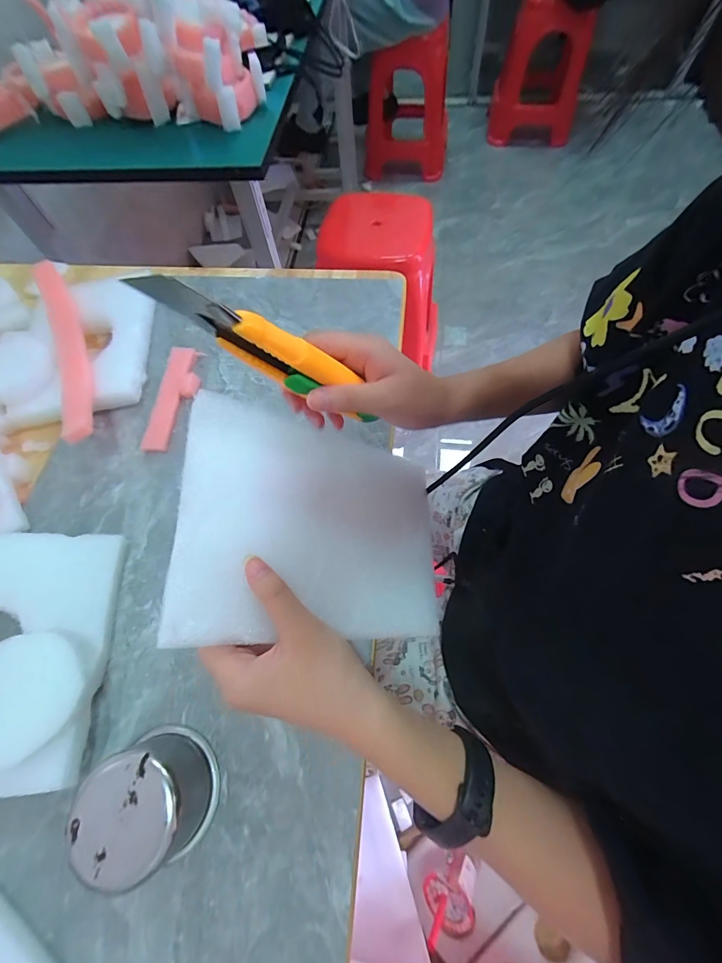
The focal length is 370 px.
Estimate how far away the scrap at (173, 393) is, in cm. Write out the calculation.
Edges: (191, 348), (158, 451)
Physical span parallel to the image plane ≈ 11.7 cm
Apparent span = √((191 - 158)² + (451 - 348)²) = 108 px
Depth = focal length · physical span / apparent span = 370 · 11.7 / 108 = 40.1 cm
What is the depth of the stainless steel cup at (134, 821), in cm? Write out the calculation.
Edges: (68, 858), (216, 759)
Physical span parallel to the image plane ≈ 11.7 cm
Apparent span = √((216 - 68)² + (858 - 759)²) = 178 px
Depth = focal length · physical span / apparent span = 370 · 11.7 / 178 = 24.3 cm
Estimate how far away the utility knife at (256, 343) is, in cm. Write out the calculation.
Edges: (122, 280), (362, 382)
Physical span parallel to the image plane ≈ 14.8 cm
Apparent span = √((362 - 122)² + (382 - 280)²) = 261 px
Depth = focal length · physical span / apparent span = 370 · 14.8 / 261 = 21.0 cm
